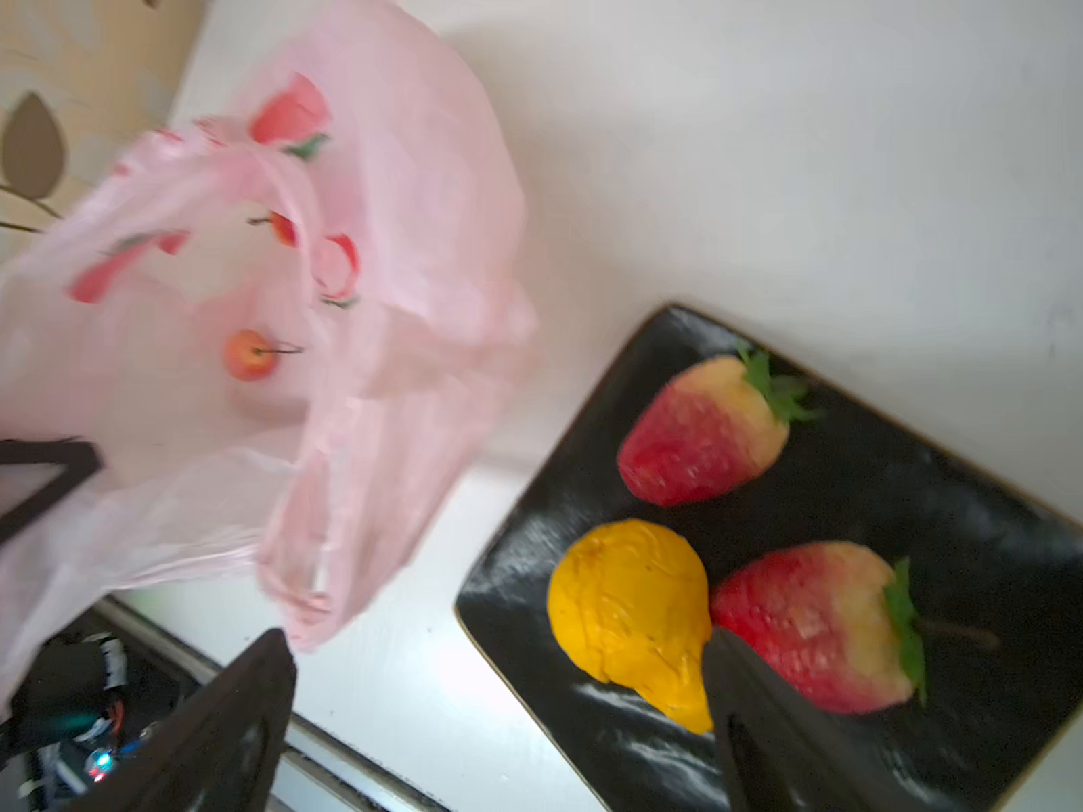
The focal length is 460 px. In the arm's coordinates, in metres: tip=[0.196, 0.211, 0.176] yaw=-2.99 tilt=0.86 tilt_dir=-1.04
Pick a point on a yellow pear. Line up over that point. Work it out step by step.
Yellow pear: at (633, 612)
Where the gripper would land: (591, 606)
Gap right in the picture ≈ 0.016 m
Gap up in the picture ≈ -0.001 m
Picture right, in the arm's axes = (cos(yaw), sin(yaw)) = (cos(-2.99), sin(-2.99)) = (-0.989, -0.151)
Picture up, in the arm's axes = (-sin(yaw), cos(yaw)) = (0.151, -0.989)
Move = gap right × picture right + gap up × picture up = 0.016 × (-0.989, -0.151) + (-0.001) × (0.151, -0.989) = (-0.016, -0.001) m
New position = tip + move = (0.196, 0.211) + (-0.016, -0.001) = (0.180, 0.210) m
Distance to move = √((-0.016)² + (-0.001)²) = 0.016 m
Lined up to begin with (within 0.02 m)? 0.016 < 0.02, so yes
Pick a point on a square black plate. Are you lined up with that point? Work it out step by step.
Square black plate: at (887, 456)
Where the gripper would land: (591, 606)
Gap right in the picture ≈ 0.119 m
Gap up in the picture ≈ 0.054 m
Picture right, in the arm's axes = (cos(yaw), sin(yaw)) = (cos(-2.99), sin(-2.99)) = (-0.989, -0.151)
Picture up, in the arm's axes = (-sin(yaw), cos(yaw)) = (0.151, -0.989)
Move = gap right × picture right + gap up × picture up = 0.119 × (-0.989, -0.151) + 0.054 × (0.151, -0.989) = (-0.110, -0.071) m
New position = tip + move = (0.196, 0.211) + (-0.110, -0.071) = (0.086, 0.140) m
Distance to move = √((-0.110)² + (-0.071)²) = 0.131 m
Lined up (within 0.02 m)? 0.131 ≥ 0.02, so no
